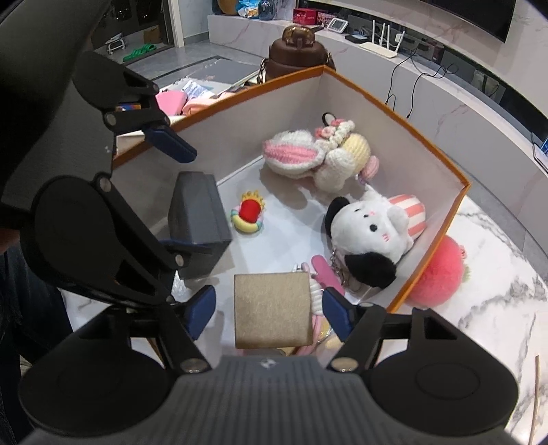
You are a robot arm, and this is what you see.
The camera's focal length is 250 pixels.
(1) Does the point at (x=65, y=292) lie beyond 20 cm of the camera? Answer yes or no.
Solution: Yes
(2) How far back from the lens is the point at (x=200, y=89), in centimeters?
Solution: 43.8 cm
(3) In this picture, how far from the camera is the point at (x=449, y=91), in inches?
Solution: 33.1 in
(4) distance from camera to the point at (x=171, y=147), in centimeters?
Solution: 17.6 cm
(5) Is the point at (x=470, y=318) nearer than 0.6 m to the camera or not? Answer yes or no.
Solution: Yes
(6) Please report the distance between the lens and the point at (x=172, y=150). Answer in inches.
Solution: 7.1 in
